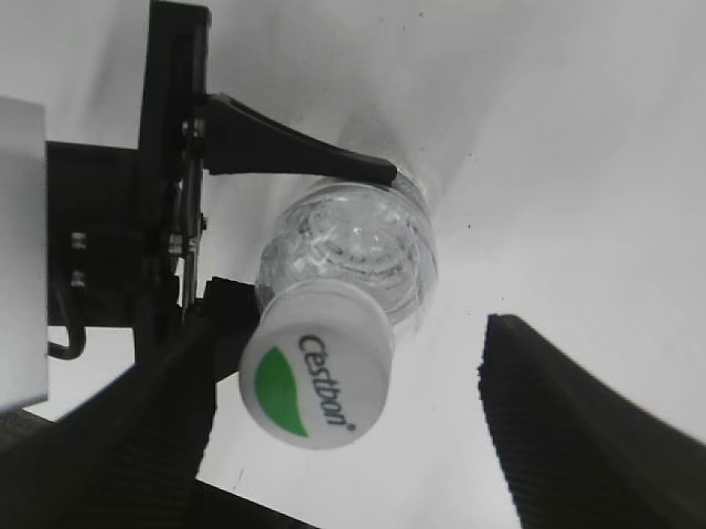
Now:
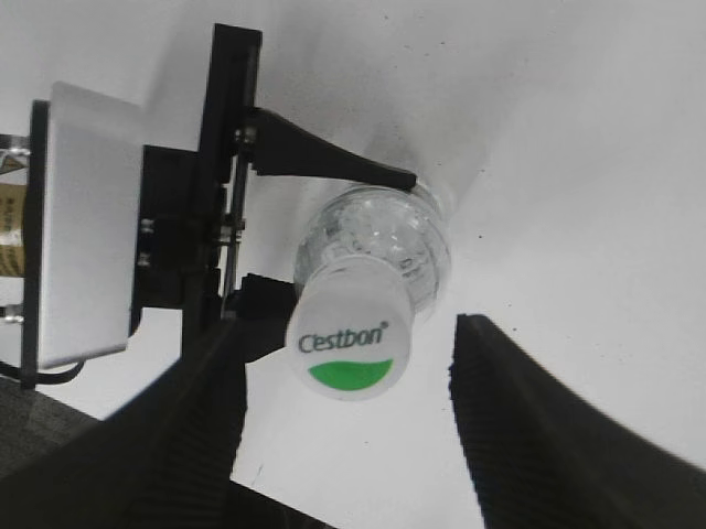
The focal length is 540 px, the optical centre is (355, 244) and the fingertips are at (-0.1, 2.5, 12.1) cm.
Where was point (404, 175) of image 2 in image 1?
[381, 168]
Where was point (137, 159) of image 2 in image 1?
[39, 168]
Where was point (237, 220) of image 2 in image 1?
[190, 227]
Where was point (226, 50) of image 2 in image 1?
[165, 31]
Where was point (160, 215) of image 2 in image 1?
[94, 227]
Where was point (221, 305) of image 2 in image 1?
[180, 317]
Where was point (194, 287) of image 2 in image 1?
[143, 303]
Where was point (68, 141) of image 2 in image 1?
out of view
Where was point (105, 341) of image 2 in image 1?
[24, 389]
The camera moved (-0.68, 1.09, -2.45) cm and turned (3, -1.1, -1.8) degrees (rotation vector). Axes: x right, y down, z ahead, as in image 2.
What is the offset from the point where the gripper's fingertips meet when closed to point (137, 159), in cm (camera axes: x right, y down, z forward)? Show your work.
Match in image 1: (39, 168)
Lens distortion: small
Without the rotation = (39, 168) rotated by (-3, 1.1, 1.8) degrees = (57, 188)
Shift in x = 57 - 137 = -80 px
Pixels from centre = 57 - 355 = -298 px
Depth = (focal length × move right - pixels from centre × move ahead) / shift = (540 × (-0.68) - (-298) × (-2.45)) / (-80) = (-367.2 - 730.1) / (-80) = -1097.3 / (-80) = 13.7 cm
Right of the camera = (x - centre x) × depth / focal length = (137 - 355) × 13.7 / 540 = -5.5 cm
Down from the camera = (y - centre y) × depth / focal length = (159 - 244) × 13.7 / 540 = -2.2 cm
From the fingertips = (right, down, depth) - fingertips = (-5.5, -2.2, 13.7) - (-0.1, 2.5, 12.1) = (-5.4, -4.7, 1.6) cm
Would the fingertips close on that exact spot? no
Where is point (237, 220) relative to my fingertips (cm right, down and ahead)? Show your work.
Match in image 1: (190, 227)
Lens distortion: small
Without the rotation = (190, 227) rotated by (-3, 1.1, 1.8) degrees = (202, 250)
Shift in x = 202 - 237 = -35 px
Pixels from centre = 202 - 355 = -153 px
Depth = (focal length × move right - pixels from centre × move ahead) / shift = (540 × (-0.68) - (-153) × (-2.45)) / (-35) = (-367.2 - 374.85) / (-35) = -742.05 / (-35) = 21.2 cm
Right of the camera = (x - centre x) × depth / focal length = (237 - 355) × 21.2 / 540 = -4.6 cm
Down from the camera = (y - centre y) × depth / focal length = (220 - 244) × 21.2 / 540 = -0.9 cm
From the fingertips = (right, down, depth) - fingertips = (-4.6, -0.9, 21.2) - (-0.1, 2.5, 12.1) = (-4.5, -3.4, 9.1) cm
Would the fingertips close on that exact spot? no
